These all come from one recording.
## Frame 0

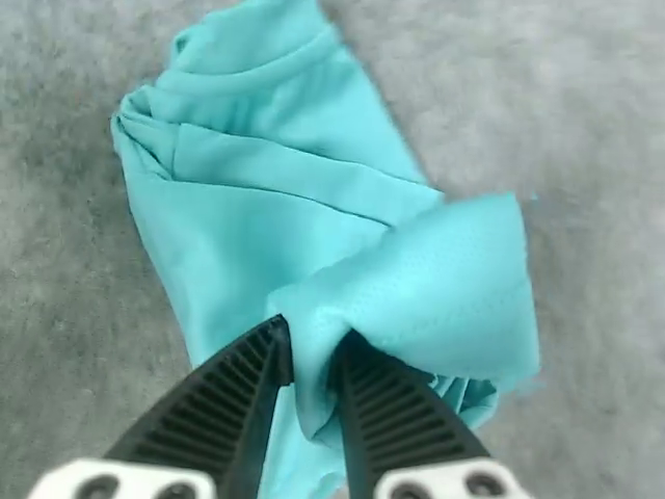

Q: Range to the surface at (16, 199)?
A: 7.1 in.
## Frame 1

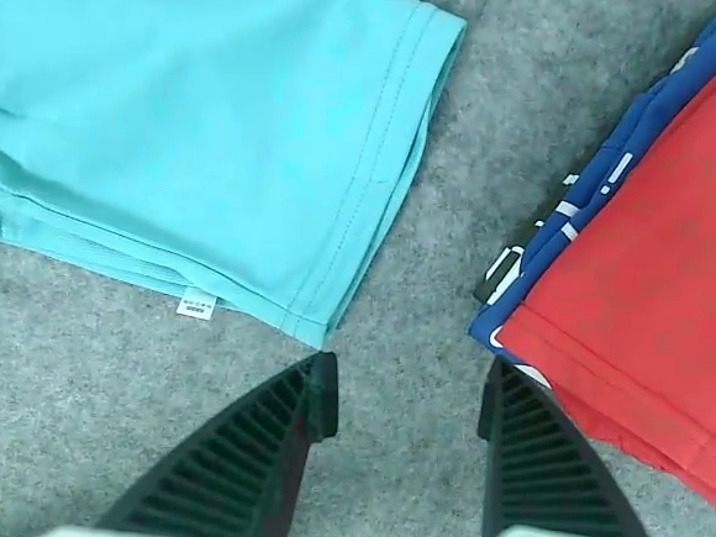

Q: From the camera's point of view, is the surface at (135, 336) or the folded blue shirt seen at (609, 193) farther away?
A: The surface at (135, 336).
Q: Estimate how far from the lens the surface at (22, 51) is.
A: 8.7 in.
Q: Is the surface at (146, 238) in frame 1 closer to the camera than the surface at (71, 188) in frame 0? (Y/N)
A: N.
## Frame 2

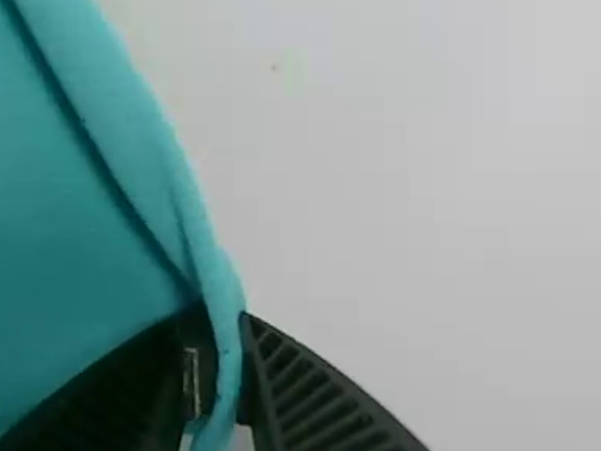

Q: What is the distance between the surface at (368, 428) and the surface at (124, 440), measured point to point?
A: 1.3 in.
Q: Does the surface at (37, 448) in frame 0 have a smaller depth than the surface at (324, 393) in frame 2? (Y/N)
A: N.
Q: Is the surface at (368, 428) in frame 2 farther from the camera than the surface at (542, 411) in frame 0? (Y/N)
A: N.
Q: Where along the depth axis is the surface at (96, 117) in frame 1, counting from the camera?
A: 9.0 in.
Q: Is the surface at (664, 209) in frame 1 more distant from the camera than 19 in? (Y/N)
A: N.
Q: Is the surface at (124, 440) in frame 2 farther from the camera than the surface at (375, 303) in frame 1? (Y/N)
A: N.
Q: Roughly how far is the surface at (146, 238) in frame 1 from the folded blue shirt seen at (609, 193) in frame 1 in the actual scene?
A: 7.4 in.
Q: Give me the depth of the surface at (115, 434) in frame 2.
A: 3.7 in.
